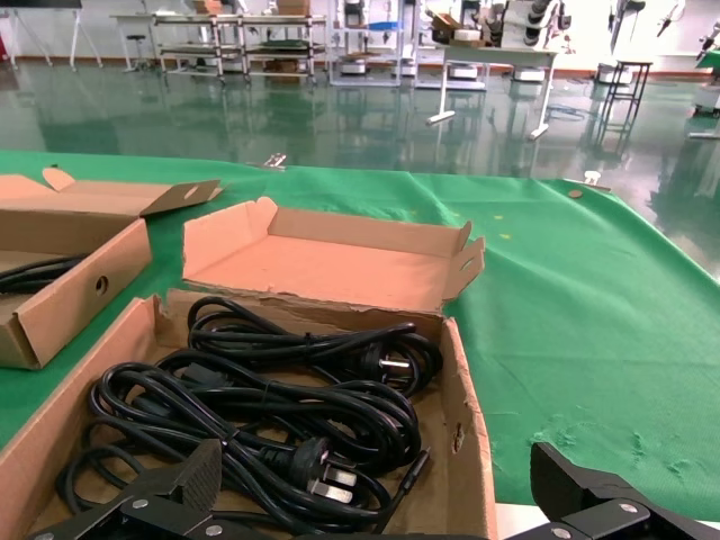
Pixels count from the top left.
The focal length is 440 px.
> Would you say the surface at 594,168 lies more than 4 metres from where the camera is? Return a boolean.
False
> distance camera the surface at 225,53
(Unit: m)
Approximately 5.054 metres.
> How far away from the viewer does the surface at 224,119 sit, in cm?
Approximately 368.2 centimetres.
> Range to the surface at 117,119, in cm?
Approximately 365.4 centimetres.
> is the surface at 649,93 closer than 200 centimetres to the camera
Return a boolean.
False
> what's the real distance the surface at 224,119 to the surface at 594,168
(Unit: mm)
Approximately 2845 millimetres.
